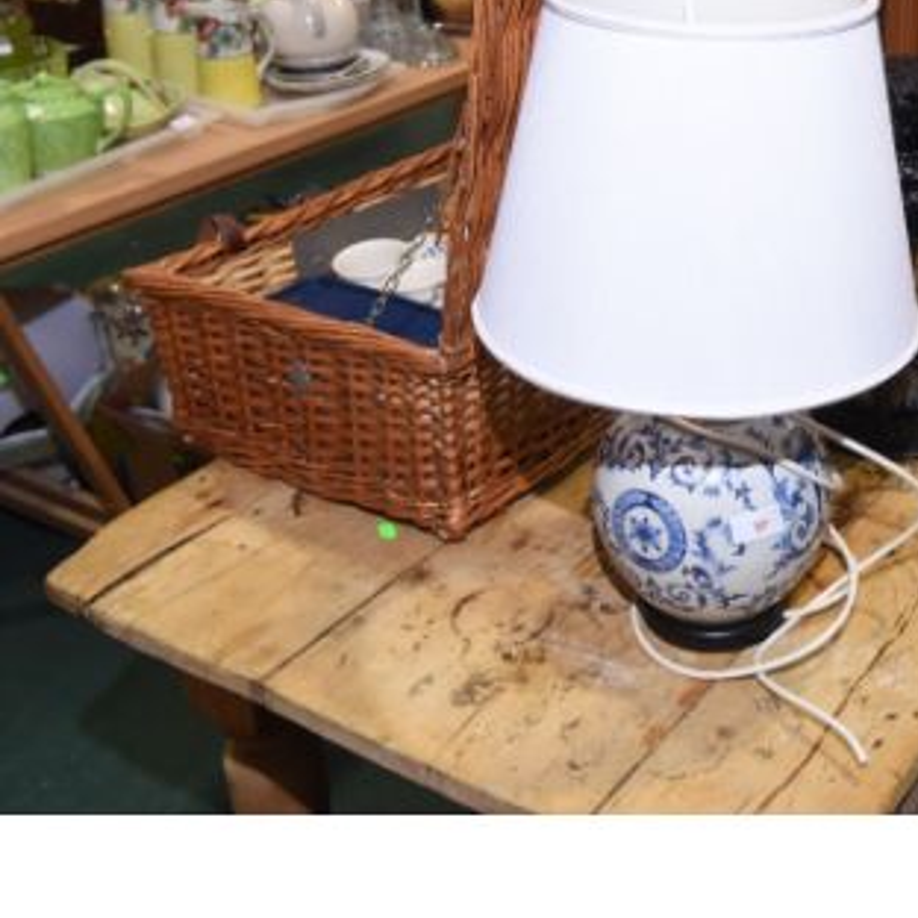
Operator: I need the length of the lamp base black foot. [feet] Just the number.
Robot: 0.3
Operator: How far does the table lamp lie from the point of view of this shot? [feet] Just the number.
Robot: 4.7
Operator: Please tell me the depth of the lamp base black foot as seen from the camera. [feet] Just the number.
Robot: 5.5
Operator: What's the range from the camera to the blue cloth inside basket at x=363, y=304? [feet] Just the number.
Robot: 6.1
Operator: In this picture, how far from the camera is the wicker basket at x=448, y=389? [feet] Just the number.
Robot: 5.7
